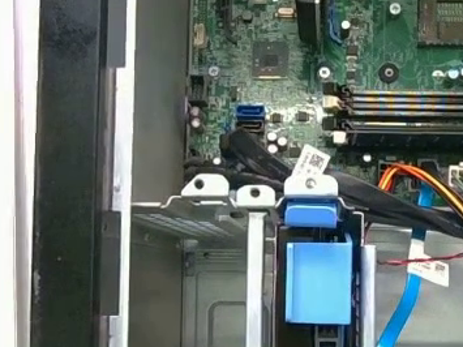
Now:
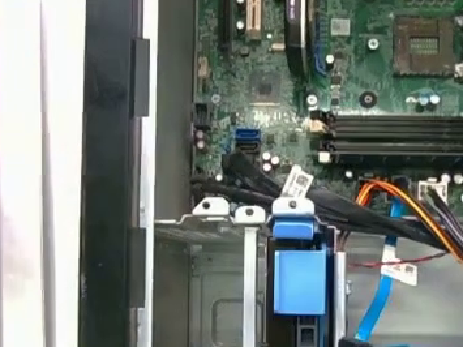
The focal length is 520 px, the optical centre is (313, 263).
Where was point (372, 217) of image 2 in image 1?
[398, 205]
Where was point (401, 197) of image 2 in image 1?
[430, 183]
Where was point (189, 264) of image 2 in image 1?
[183, 261]
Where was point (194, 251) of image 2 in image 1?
[189, 246]
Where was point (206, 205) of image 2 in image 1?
[199, 184]
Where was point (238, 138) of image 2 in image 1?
[239, 116]
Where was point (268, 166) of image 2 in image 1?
[273, 147]
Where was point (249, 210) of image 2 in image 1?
[255, 191]
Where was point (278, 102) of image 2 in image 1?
[285, 75]
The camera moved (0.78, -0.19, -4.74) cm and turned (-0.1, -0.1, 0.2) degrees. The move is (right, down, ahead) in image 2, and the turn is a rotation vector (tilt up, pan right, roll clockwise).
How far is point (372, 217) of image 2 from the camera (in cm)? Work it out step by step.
Match in image 1: (398, 205)
Lens distortion: small
With the camera's turn undone = (398, 205) rotated by (0.1, 0.1, -0.2) degrees = (399, 204)
Parallax in x = 399 - 372 = 27 px
Pixels from centre = 399 - 313 = 86 px
Depth = (focal length · move right - pixels from centre · move ahead) / parallax = (520 · 0.78 - 86 · (-4.74)) / 27 = (405.6 - (-407.64)) / 27 = 813.24 / 27 = 30.1 cm
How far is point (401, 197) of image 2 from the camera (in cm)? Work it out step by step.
Match in image 1: (430, 183)
Lens distortion: small
With the camera's turn undone = (430, 183) rotated by (0.1, 0.1, -0.2) degrees = (431, 182)
Parallax in x = 431 - 401 = 30 px
Pixels from centre = 431 - 313 = 118 px
Depth = (focal length · move right - pixels from centre · move ahead) / parallax = (520 · 0.78 - 118 · (-4.74)) / 30 = (405.6 - (-559.32)) / 30 = 964.92 / 30 = 32.2 cm
